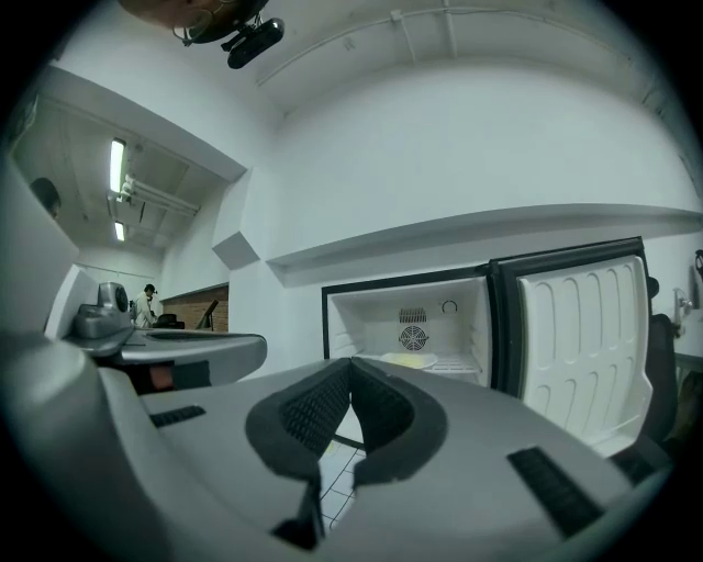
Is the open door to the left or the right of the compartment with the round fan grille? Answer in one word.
Right
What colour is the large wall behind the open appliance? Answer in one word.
White
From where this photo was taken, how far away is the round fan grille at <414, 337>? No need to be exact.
Looks like 50 centimetres.
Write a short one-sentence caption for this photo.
A gripper's wide-angle camera looks towards an open fridge or freezer in a white-walled room.
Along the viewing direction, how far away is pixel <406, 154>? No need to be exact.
The camera is 61 centimetres from pixel <406, 154>.
